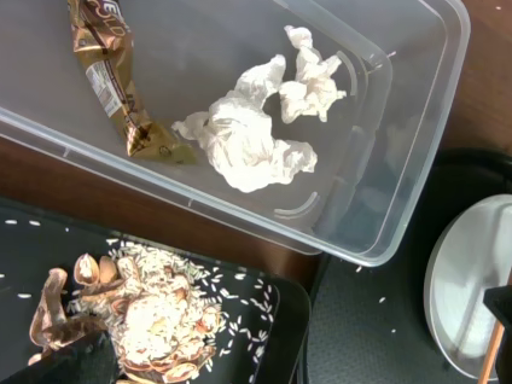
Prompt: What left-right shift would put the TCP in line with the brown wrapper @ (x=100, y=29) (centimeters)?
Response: 12.5 centimeters to the left.

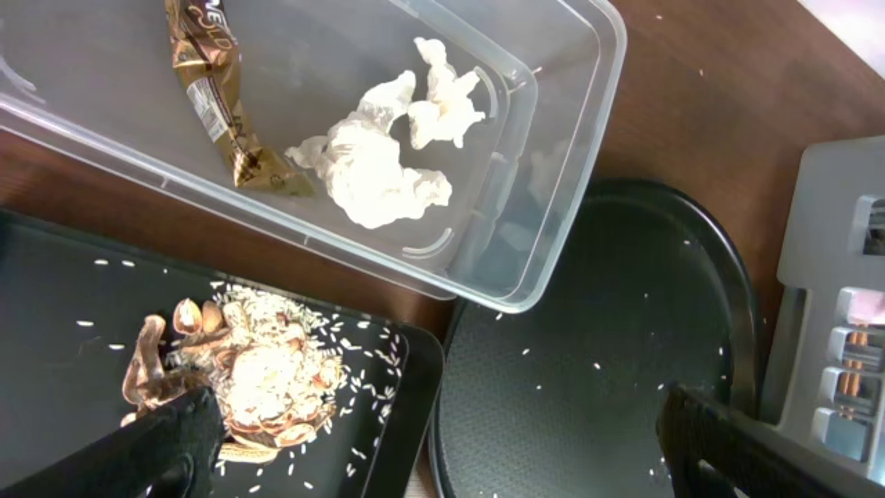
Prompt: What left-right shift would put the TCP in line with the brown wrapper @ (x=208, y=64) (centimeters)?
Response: 12.3 centimeters to the left.

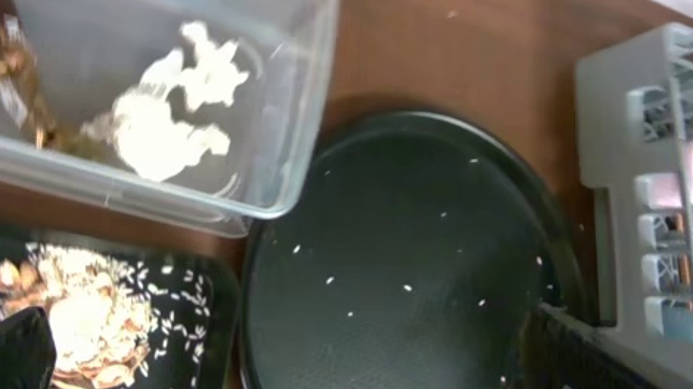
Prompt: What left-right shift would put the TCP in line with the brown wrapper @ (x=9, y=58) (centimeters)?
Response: 19.1 centimeters to the left.

